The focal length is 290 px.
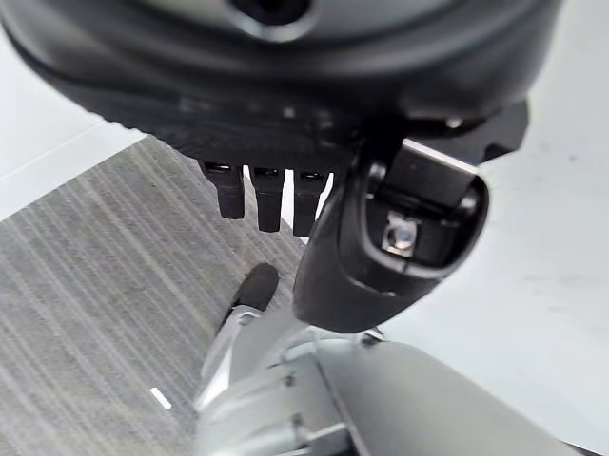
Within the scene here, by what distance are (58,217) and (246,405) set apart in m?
0.68

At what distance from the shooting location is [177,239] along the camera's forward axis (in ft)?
2.04

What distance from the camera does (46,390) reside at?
1.717 feet

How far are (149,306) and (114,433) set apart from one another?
0.768ft

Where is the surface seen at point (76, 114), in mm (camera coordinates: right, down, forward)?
(-426, -220, 509)

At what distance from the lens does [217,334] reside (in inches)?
22.90

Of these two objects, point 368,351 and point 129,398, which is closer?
point 368,351

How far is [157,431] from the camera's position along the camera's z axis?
21.38 inches

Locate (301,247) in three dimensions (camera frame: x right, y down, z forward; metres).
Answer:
(-0.038, 0.021, 0.665)

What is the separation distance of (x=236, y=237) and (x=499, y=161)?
1.807 ft

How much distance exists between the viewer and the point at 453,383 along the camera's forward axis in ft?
0.40

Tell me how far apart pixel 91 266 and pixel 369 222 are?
70.0 cm

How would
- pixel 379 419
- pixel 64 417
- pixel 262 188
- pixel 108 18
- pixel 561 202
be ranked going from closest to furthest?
pixel 108 18, pixel 379 419, pixel 262 188, pixel 561 202, pixel 64 417

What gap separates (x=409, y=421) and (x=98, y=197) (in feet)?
2.38

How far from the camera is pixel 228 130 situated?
2.41 inches

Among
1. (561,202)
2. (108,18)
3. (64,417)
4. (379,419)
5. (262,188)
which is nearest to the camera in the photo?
(108,18)

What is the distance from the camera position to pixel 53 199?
59.2 centimetres

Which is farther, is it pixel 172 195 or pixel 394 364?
pixel 172 195

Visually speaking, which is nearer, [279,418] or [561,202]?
[279,418]

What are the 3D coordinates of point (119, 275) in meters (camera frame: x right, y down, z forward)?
(-0.402, 0.076, 0.586)

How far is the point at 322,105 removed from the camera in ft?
0.17

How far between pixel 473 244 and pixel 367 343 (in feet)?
0.35

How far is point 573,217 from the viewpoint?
0.17 meters
